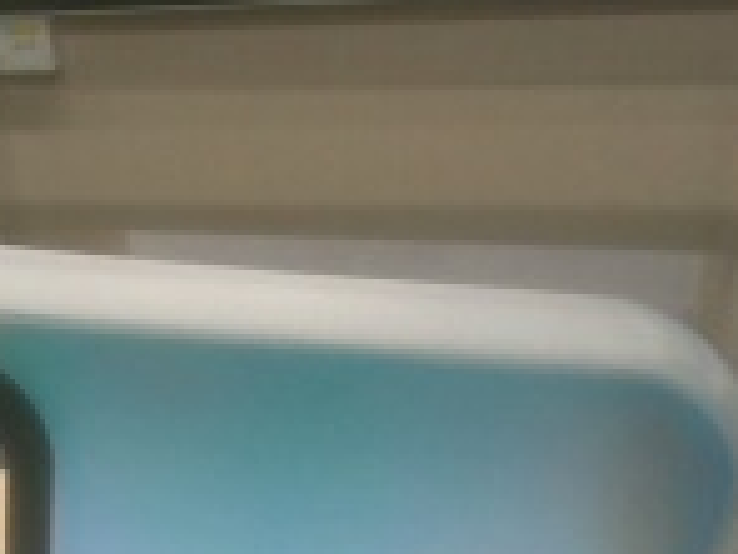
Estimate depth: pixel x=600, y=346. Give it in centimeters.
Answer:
Around 7.6 cm
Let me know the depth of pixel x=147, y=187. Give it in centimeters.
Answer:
Around 170.0 cm
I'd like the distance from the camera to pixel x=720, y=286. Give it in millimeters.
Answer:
Around 1707 mm
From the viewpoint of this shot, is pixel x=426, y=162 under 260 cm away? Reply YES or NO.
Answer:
YES
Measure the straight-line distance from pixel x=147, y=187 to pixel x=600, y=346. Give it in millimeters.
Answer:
Around 1672 mm
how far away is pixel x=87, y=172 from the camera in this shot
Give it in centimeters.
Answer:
Around 170.0 cm
